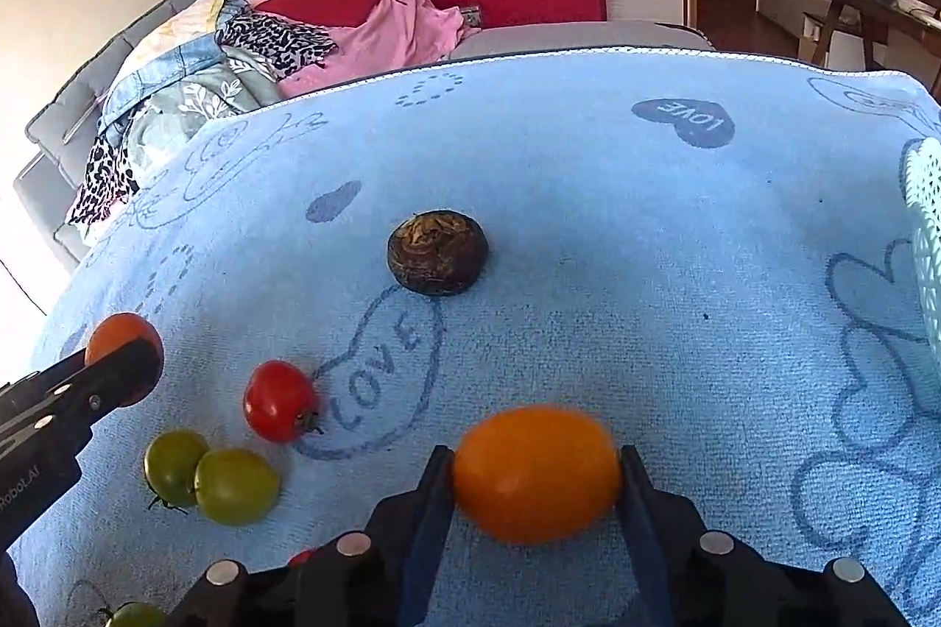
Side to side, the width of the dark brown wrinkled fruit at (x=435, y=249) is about 40 mm.
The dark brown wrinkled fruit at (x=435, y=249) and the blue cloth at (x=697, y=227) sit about 111 mm from each other.
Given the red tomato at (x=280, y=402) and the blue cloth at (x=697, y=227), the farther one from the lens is the blue cloth.
